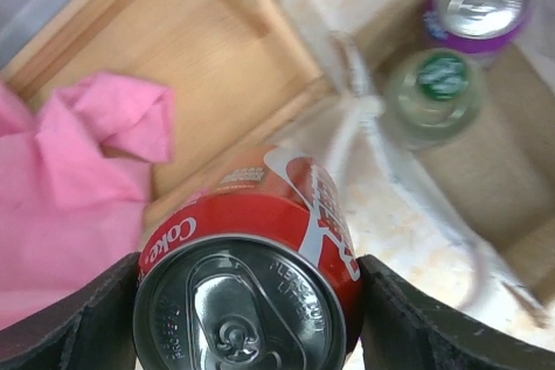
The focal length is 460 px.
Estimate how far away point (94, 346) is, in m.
0.096
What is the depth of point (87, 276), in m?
0.398
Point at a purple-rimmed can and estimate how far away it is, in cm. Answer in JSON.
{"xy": [478, 9], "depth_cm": 28.8}
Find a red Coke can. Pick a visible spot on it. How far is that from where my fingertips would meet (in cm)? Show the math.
Where the fingertips would meet: at (251, 267), depth ≈ 14.9 cm
Red Coke can: at (249, 306), depth ≈ 11.3 cm
Ahead = object depth - fingertip depth = 11.3 - 14.9 = -3.6 cm
Right of the fingertips ≈ -0.1 cm
Down from the fingertips ≈ 0.5 cm
Straight-line distance = √(ahead² + right² + down²) = √((-3.6)² + (-0.1)² + 0.5²) = 3.6 cm
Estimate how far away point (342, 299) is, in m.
0.112
